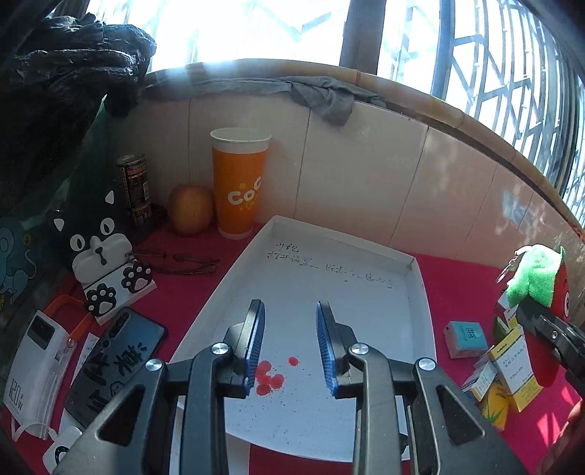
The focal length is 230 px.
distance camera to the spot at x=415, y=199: 362 mm
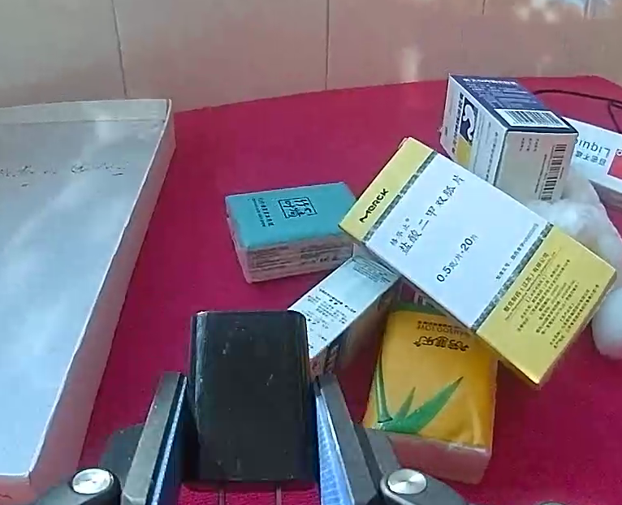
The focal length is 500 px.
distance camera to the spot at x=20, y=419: 188 mm
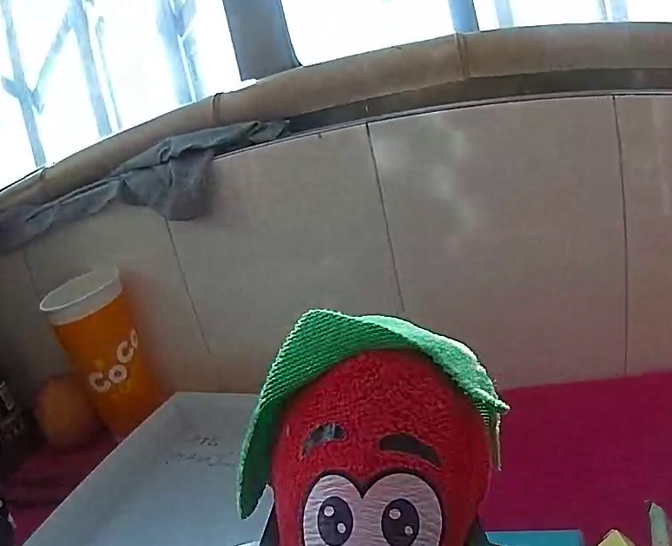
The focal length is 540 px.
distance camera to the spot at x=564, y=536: 256 mm
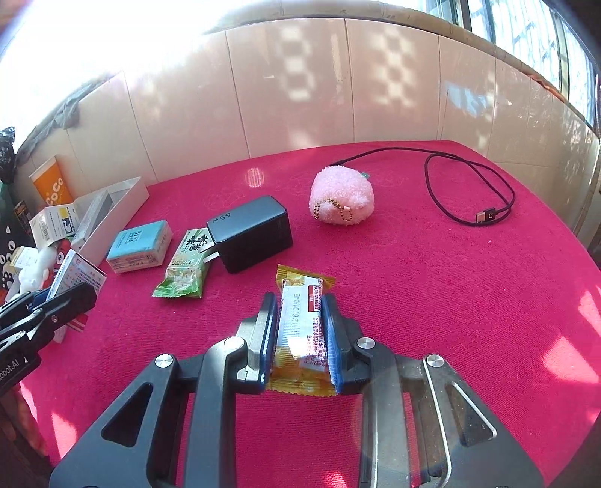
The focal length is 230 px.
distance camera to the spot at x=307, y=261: 195 mm
